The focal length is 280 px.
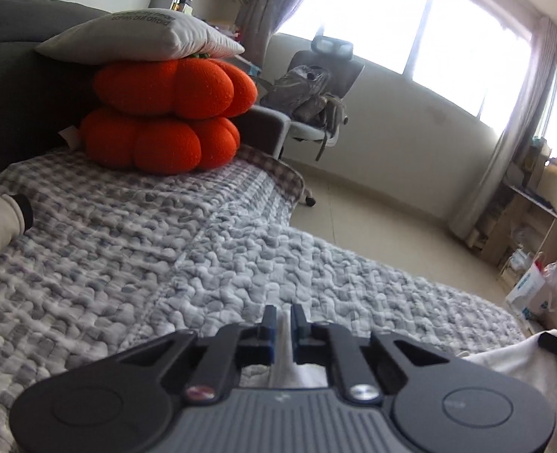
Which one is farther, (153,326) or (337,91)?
(337,91)

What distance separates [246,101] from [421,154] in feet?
6.527

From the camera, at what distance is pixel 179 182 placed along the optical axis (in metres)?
0.465

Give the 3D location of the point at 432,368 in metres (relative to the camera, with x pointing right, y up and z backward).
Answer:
(0.043, -0.039, -0.062)

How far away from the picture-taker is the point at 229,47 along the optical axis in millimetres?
576

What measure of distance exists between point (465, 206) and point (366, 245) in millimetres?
1311

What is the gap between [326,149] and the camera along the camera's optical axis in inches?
84.98

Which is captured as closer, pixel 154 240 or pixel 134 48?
pixel 154 240

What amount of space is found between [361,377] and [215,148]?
0.509m

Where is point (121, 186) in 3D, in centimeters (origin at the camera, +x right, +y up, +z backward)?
(-24.6, 6.6, -39.0)

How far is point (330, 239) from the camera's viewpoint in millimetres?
1378

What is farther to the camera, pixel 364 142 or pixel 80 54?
pixel 364 142

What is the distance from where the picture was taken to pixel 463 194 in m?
2.118

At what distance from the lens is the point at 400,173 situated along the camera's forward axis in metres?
2.154

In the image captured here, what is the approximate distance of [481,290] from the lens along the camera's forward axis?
1.445 meters

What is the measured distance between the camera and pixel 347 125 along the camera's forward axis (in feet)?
6.761

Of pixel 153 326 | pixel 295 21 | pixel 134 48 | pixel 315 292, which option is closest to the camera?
pixel 153 326

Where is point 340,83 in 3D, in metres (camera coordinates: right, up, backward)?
(0.367, 0.861, -1.501)

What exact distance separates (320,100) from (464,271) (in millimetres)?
1458

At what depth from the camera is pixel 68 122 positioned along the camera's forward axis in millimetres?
444

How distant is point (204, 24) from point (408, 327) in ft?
2.028

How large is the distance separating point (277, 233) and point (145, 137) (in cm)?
29.2

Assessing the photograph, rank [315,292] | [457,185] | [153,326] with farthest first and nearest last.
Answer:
[457,185] → [315,292] → [153,326]
